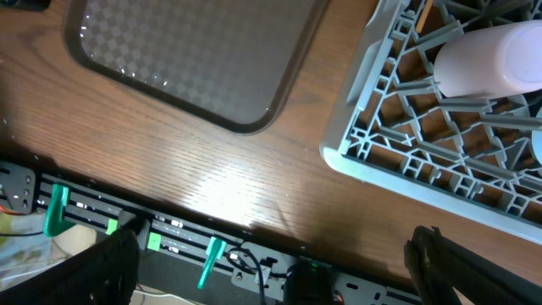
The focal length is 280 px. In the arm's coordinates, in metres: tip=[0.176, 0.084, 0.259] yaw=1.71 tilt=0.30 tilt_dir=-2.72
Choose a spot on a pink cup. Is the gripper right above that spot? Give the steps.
Pink cup: at (500, 55)
Going straight down, the gripper lands at: (286, 148)
Gap right in the picture ~ 0.178 m
Gap up in the picture ~ 0.096 m
Picture right, in the arm's axes = (cos(yaw), sin(yaw)) = (cos(1.71), sin(1.71)) = (-0.139, 0.990)
Picture up, in the arm's axes = (-sin(yaw), cos(yaw)) = (-0.990, -0.139)
Move = gap right * picture right + gap up * picture up = 0.178 * (-0.139, 0.990) + 0.096 * (-0.990, -0.139) = (-0.120, 0.163) m
New position = tip + move = (0.176, 0.084) + (-0.120, 0.163) = (0.056, 0.247) m
Distance to move = sqrt((-0.120)**2 + 0.163**2) = 0.202 m
Lined up (within 0.02 m)? 0.202 >= 0.02, so no
